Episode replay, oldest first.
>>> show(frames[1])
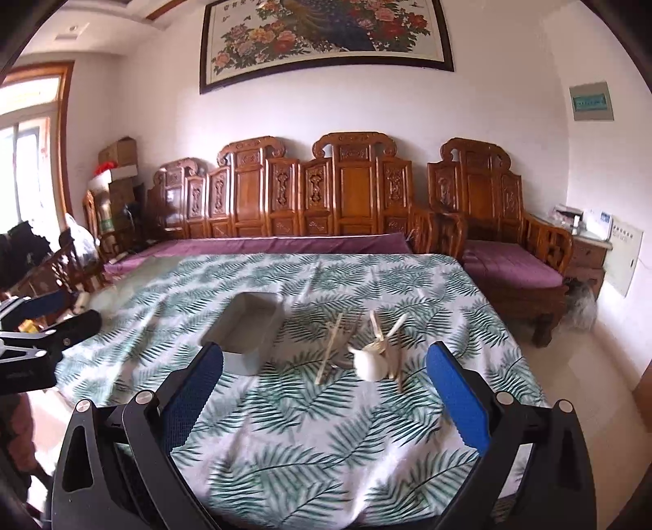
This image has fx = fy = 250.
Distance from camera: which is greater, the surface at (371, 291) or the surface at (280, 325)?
When the surface at (371, 291) and the surface at (280, 325) are compared by camera distance, the farther is the surface at (371, 291).
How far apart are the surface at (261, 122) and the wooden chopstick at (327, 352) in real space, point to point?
Measured in 3D, the distance from the surface at (261, 122) to the wooden chopstick at (327, 352) is 1619 mm.
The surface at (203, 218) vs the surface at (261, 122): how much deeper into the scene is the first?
The surface at (203, 218) is farther from the camera than the surface at (261, 122) by 221 mm.
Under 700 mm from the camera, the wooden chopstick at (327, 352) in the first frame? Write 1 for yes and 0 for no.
1
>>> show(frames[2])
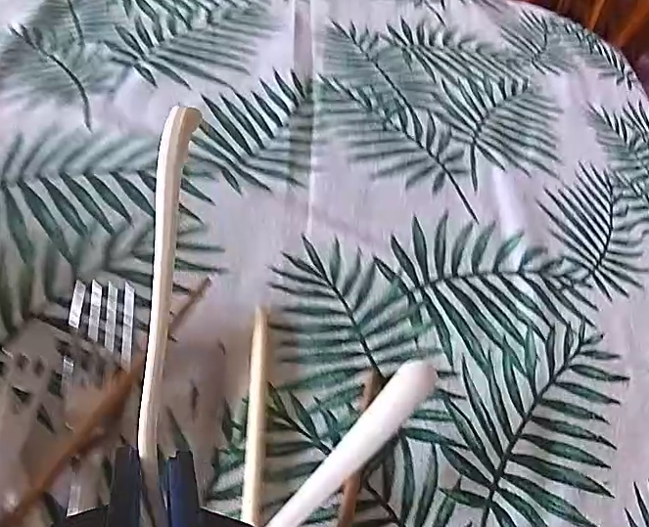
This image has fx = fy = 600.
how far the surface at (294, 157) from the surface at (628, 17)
The straight-line distance between the surface at (294, 157) and the surface at (628, 17) is 529 mm.
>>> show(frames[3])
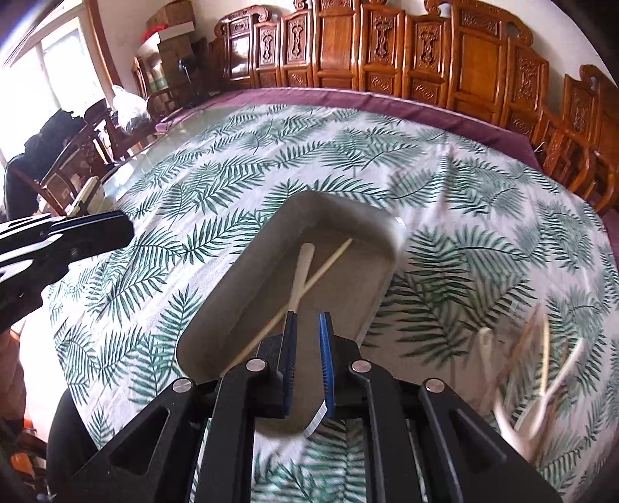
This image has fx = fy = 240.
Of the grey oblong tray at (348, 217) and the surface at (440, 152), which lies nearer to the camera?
From the camera's viewpoint, the closer of the grey oblong tray at (348, 217) and the surface at (440, 152) is the grey oblong tray at (348, 217).
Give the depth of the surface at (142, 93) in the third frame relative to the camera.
The camera is separated from the surface at (142, 93) in the third frame by 1069 mm.
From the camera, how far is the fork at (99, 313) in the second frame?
The camera depth at the fork at (99, 313) in the second frame is 228 mm.
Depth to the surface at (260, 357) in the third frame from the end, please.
By my estimate, the surface at (260, 357) in the third frame from the end is 417 mm from the camera.
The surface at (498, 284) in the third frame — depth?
The surface at (498, 284) in the third frame appears at a camera distance of 205 mm.
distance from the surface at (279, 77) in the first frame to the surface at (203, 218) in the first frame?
Straight-line distance, the surface at (279, 77) in the first frame to the surface at (203, 218) in the first frame: 1161 mm.
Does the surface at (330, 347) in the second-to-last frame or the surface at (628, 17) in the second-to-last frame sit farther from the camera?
For the surface at (330, 347) in the second-to-last frame versus the surface at (628, 17) in the second-to-last frame, the deeper object is the surface at (628, 17) in the second-to-last frame.
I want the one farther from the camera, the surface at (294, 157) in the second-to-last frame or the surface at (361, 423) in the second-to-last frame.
For the surface at (294, 157) in the second-to-last frame versus the surface at (361, 423) in the second-to-last frame, the deeper object is the surface at (294, 157) in the second-to-last frame.
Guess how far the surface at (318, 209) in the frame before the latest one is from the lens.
Relative to the camera, the surface at (318, 209) in the frame before the latest one sits at a depth of 289 mm.
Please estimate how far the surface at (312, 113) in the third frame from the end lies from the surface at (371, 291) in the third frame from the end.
The straight-line distance between the surface at (312, 113) in the third frame from the end and the surface at (371, 291) in the third frame from the end is 1327 mm.
